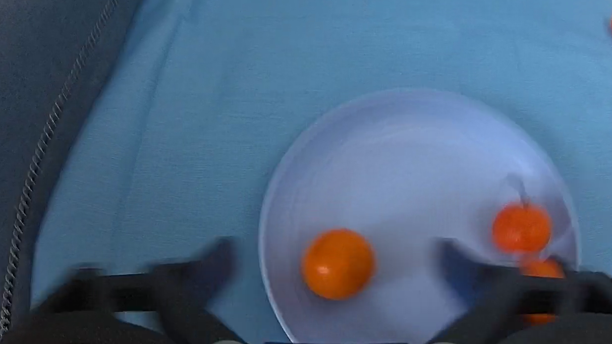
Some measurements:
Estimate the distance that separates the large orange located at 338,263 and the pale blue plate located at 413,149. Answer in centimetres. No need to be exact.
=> 10 cm
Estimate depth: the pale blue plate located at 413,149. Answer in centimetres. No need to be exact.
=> 24 cm
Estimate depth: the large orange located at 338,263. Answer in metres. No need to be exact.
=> 0.18 m
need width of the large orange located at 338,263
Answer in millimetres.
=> 40 mm
